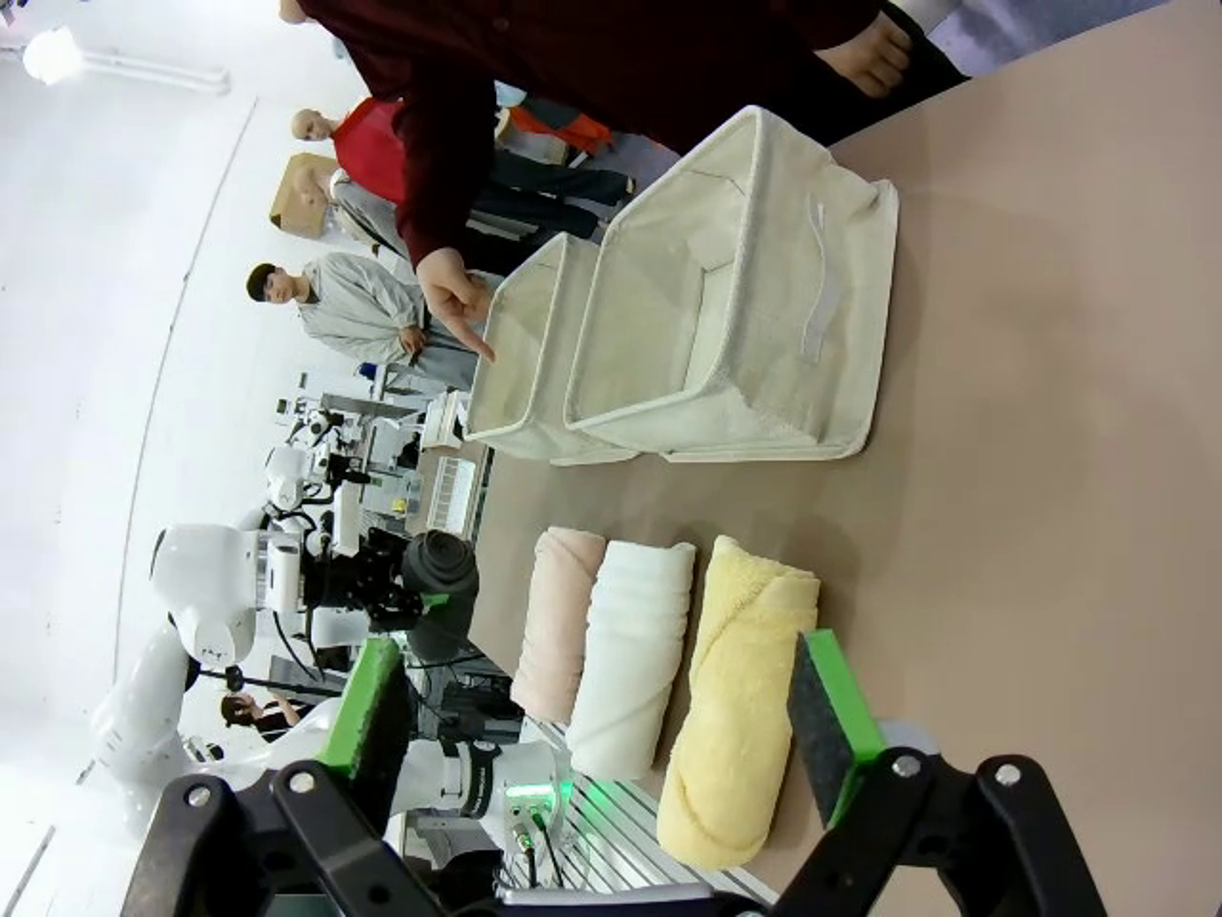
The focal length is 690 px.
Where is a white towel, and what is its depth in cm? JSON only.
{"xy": [642, 591], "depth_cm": 57.3}
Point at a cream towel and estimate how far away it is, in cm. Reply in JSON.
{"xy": [566, 554], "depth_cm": 72.6}
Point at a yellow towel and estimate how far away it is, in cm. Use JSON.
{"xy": [732, 746], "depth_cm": 42.2}
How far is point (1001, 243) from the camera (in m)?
0.38
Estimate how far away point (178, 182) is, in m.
4.24
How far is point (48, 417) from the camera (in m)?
4.00
